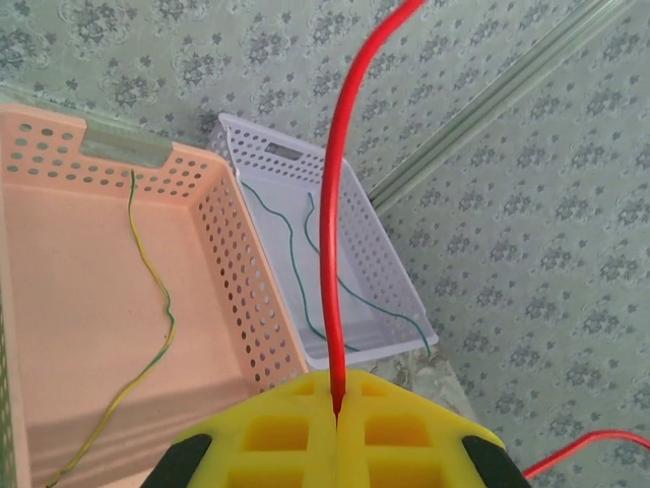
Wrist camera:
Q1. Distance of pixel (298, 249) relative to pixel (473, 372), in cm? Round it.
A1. 41 cm

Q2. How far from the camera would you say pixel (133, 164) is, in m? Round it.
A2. 0.39 m

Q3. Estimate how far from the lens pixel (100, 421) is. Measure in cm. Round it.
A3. 30 cm

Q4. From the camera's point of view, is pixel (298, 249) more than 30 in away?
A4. No

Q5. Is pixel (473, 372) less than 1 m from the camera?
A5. Yes

